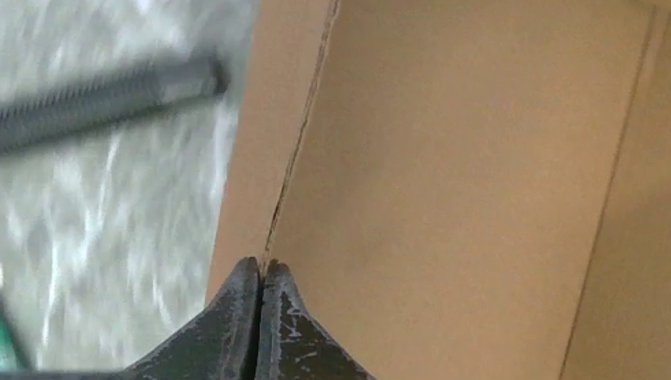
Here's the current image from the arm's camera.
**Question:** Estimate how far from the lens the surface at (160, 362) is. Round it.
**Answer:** Around 0.08 m.

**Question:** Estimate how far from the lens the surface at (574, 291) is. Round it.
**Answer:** Around 0.26 m.

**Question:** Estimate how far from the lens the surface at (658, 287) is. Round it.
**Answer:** Around 0.23 m.

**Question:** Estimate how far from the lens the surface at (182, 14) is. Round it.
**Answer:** Around 0.29 m.

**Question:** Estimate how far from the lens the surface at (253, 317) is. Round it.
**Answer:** Around 0.10 m.

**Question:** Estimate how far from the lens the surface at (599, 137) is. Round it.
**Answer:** Around 0.25 m.

